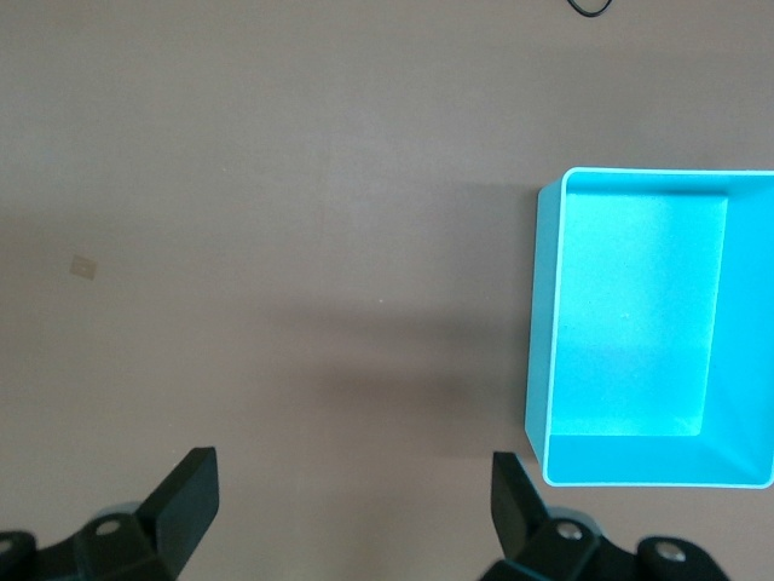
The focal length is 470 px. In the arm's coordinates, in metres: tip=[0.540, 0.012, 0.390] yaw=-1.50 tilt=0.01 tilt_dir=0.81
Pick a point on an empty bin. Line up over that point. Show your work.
Empty bin: pixel (538, 328)
Spot straight below the gripper: (380, 307)
Offset right in the image ≈ 0.176 m
Offset up in the image ≈ -0.020 m
Image right, in the arm's axes = (cos(yaw), sin(yaw)) = (cos(-1.50), sin(-1.50)) = (0.071, -0.997)
Image up, in the arm's axes = (-sin(yaw), cos(yaw)) = (0.997, 0.071)
Move = offset right × image right + offset up × image up = 0.176 × (0.071, -0.997) + (-0.020) × (0.997, 0.071) = (-0.007, -0.177) m
New position = tip + move = (0.540, 0.012) + (-0.007, -0.177) = (0.533, -0.165) m
Length of the move = √((-0.007)² + (-0.177)²) = 0.177 m
Lined up before moving (within 0.02 m)? 0.177 ≥ 0.02, so no
